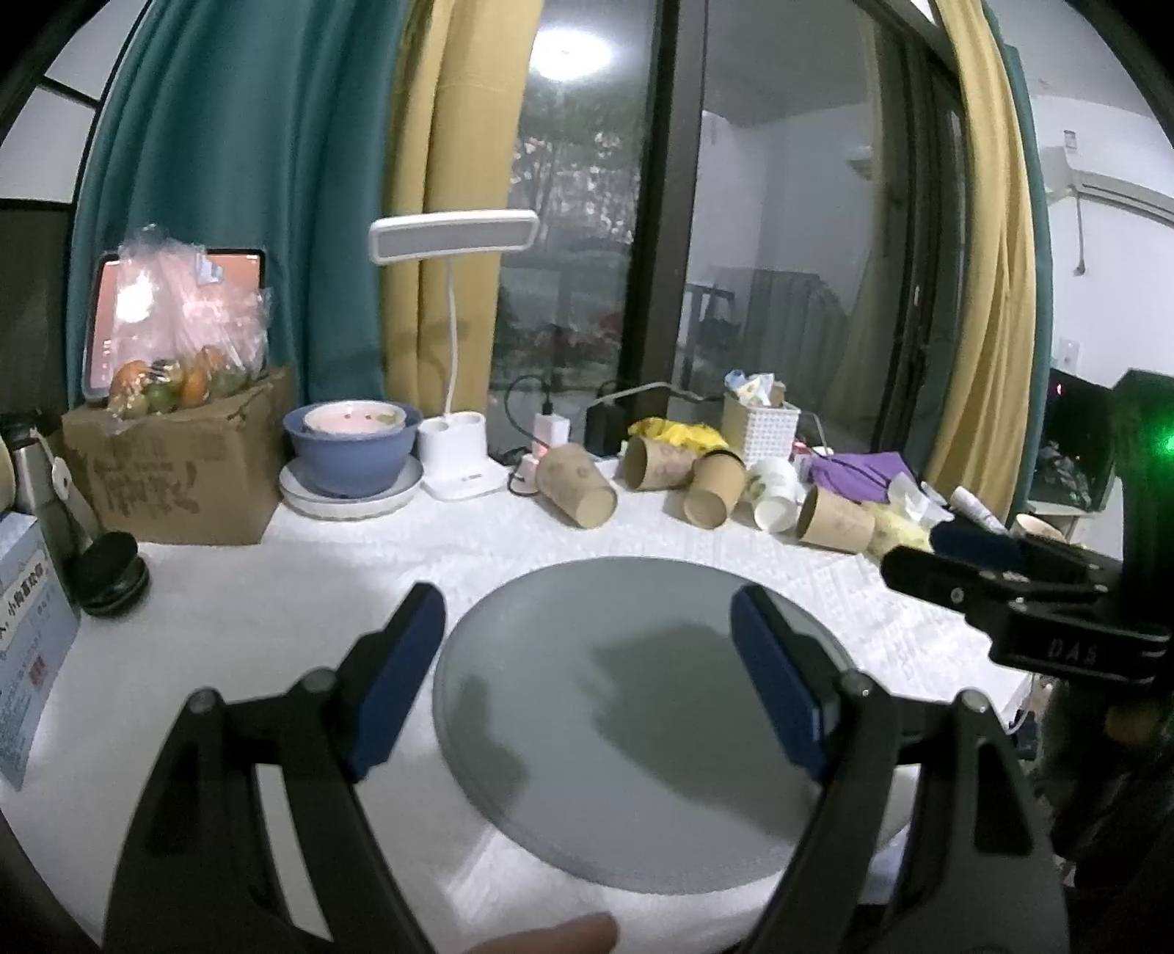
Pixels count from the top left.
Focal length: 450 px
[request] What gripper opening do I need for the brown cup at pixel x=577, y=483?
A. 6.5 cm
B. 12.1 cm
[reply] A
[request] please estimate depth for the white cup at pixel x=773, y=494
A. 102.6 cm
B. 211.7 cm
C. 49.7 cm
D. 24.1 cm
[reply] C
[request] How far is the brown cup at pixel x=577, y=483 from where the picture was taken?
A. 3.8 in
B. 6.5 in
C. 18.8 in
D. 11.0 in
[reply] C
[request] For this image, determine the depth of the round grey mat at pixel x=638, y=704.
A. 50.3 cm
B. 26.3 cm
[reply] B
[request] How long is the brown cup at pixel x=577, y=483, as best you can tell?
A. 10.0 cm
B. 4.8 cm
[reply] A
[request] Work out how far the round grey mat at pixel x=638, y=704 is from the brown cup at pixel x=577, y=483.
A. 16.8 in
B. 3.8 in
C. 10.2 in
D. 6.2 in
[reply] C
